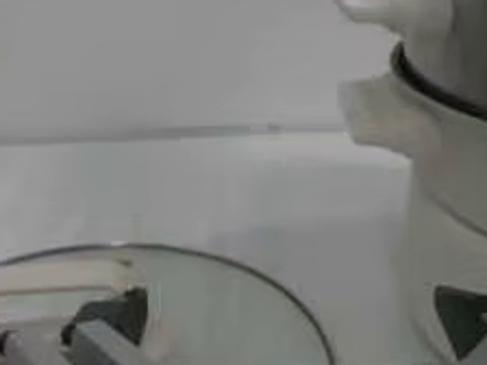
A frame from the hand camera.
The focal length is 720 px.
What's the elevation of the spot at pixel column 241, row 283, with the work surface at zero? 0.0 inches.
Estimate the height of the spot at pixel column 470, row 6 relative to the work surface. 7.8 inches.
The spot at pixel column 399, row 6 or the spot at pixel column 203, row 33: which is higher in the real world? The spot at pixel column 399, row 6.
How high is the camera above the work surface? 10.2 inches.
